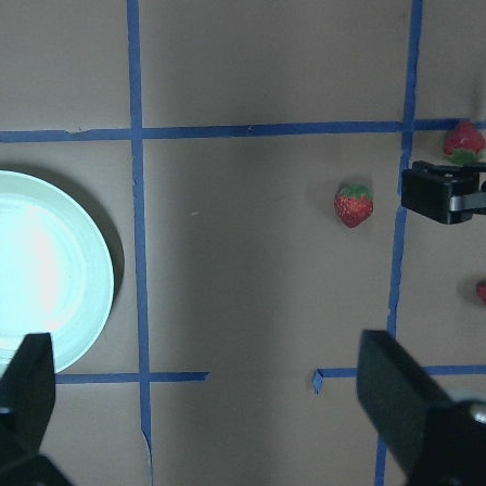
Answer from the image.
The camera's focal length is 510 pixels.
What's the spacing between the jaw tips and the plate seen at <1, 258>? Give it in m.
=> The gap from the gripper tips to the plate is around 0.35 m.
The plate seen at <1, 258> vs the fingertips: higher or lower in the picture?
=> The plate seen at <1, 258> is higher in the picture.
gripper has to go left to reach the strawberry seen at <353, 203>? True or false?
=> false
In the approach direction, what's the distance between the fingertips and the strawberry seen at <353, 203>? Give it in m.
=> The fingertips would come level with the strawberry seen at <353, 203> after a forward move of 0.28 m.
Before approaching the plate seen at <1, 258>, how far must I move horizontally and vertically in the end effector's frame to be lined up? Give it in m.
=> Aligning the claw with the plate seen at <1, 258> in the end effector's frame takes 0.17 m left and 0.06 m down.
